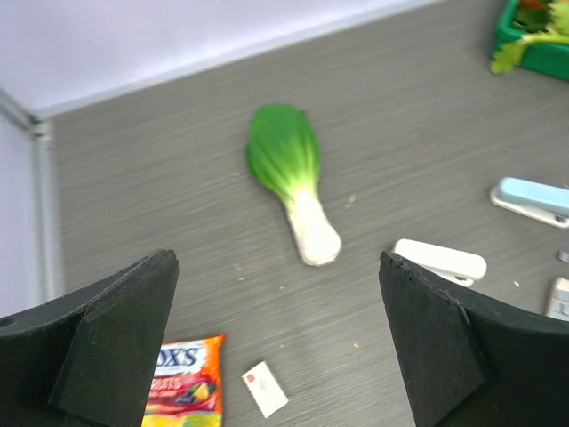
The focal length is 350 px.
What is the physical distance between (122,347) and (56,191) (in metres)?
0.554

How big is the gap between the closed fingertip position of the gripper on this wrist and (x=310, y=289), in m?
0.326

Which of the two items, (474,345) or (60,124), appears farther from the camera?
(60,124)

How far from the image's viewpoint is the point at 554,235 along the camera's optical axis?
0.469 meters

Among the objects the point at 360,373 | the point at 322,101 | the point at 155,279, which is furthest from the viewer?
the point at 322,101

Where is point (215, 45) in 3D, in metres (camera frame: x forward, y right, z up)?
(0.627, -0.126, 0.306)

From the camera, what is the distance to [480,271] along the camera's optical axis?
15.98 inches

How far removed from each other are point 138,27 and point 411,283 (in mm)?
616

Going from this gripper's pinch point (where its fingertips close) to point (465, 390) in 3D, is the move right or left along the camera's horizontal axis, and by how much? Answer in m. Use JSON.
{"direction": "right", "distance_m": 0.045}

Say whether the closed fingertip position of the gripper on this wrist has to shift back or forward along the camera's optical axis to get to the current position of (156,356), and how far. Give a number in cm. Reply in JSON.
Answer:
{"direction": "back", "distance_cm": 2.3}

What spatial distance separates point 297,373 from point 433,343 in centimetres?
36.4

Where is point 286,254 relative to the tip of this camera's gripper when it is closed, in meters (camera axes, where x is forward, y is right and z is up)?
(0.333, 0.005, -0.036)

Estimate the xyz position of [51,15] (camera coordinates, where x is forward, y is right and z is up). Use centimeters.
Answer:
(50.5, -34.3, 29.2)

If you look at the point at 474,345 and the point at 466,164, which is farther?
the point at 466,164

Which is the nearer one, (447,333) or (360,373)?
(447,333)

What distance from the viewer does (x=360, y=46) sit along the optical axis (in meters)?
0.621

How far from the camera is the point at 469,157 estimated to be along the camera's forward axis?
52.3 centimetres

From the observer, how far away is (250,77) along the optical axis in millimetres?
609

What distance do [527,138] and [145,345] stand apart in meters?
0.610

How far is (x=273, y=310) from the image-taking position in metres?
0.456

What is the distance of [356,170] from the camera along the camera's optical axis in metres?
0.526

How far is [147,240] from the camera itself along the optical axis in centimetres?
50.4

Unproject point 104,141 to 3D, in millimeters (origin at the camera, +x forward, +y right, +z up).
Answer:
(576, -301, 122)

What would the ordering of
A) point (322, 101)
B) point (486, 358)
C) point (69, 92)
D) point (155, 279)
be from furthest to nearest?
point (69, 92) → point (322, 101) → point (155, 279) → point (486, 358)

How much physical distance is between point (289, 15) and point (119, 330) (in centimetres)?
65.5

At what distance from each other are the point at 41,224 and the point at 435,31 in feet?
2.426

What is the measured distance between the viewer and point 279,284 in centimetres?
46.8
